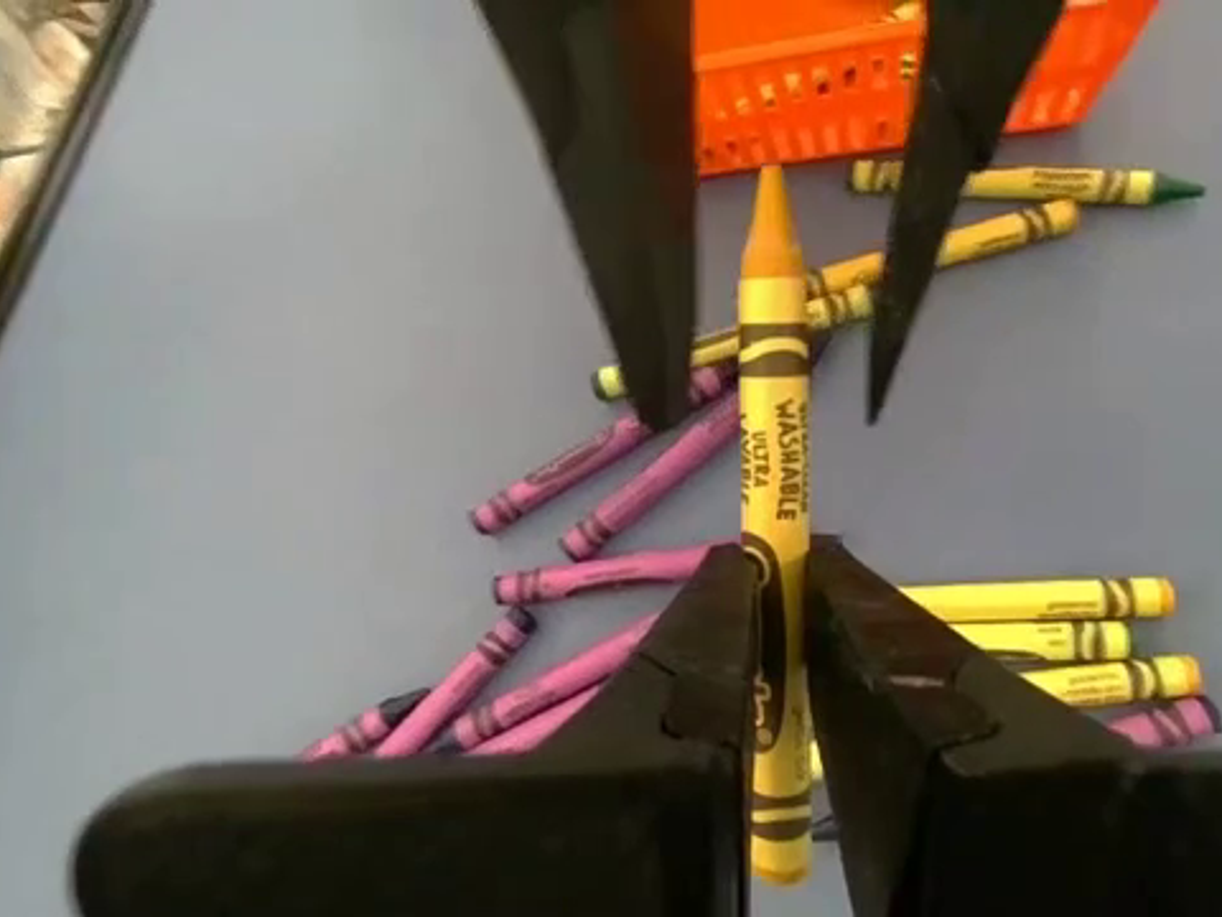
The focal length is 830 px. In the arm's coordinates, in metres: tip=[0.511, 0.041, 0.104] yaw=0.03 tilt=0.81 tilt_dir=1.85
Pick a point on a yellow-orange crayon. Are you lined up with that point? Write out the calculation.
Yellow-orange crayon: pixel (767, 383)
Where the gripper would land if it went straight down: (844, 696)
Gap right in the image: about 0.003 m
Gap up in the image: about 0.021 m
Image right, in the arm's axes = (cos(yaw), sin(yaw)) = (cos(0.03), sin(0.03)) = (1.000, 0.030)
Image up, in the arm's axes = (-sin(yaw), cos(yaw)) = (-0.030, 1.000)
Move = gap right * image right + gap up * image up = 0.003 * (1.000, 0.030) + 0.021 * (-0.030, 1.000) = (0.002, 0.021) m
Goal = tip + move = (0.511, 0.041) + (0.002, 0.021) = (0.513, 0.062) m
Length of the move = sqrt(0.002^2 + 0.021^2) = 0.021 m
Lined up (within 0.02 m)? 0.021 >= 0.02, so no
